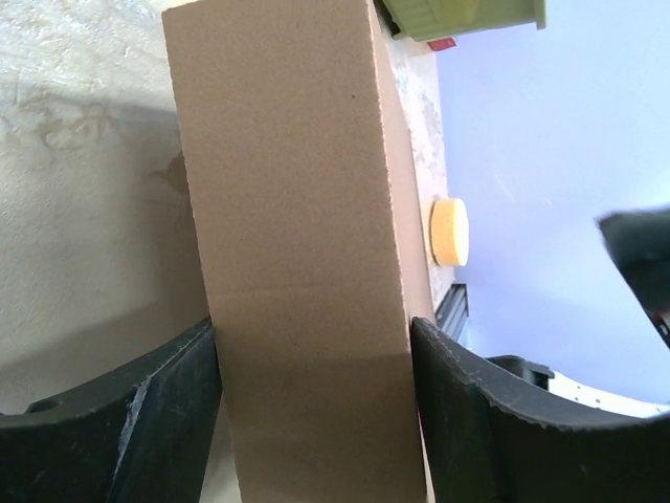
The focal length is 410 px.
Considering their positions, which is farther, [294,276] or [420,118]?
[420,118]

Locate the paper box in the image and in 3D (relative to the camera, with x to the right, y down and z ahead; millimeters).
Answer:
[293, 210], at (-14, -13, 119)

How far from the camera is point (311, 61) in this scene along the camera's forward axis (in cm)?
11.4

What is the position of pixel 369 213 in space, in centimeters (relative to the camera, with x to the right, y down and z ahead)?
(0.8, -1.2, 11.5)

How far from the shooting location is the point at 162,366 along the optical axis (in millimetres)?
94

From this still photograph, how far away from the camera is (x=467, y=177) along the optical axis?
0.775 metres

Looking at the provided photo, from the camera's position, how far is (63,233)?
15.5 centimetres

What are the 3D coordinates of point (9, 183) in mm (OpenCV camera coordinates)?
(-115, -25, 140)

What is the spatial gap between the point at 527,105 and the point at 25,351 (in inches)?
30.20

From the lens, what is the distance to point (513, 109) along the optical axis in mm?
713

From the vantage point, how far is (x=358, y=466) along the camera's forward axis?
12.2cm

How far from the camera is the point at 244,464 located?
0.129m

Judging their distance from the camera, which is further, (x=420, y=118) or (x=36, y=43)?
(x=420, y=118)

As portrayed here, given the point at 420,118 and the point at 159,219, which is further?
the point at 420,118

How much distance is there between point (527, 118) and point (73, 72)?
28.23 inches

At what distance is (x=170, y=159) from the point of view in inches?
7.89

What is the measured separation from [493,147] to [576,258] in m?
0.251

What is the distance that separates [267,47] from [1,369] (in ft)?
0.450
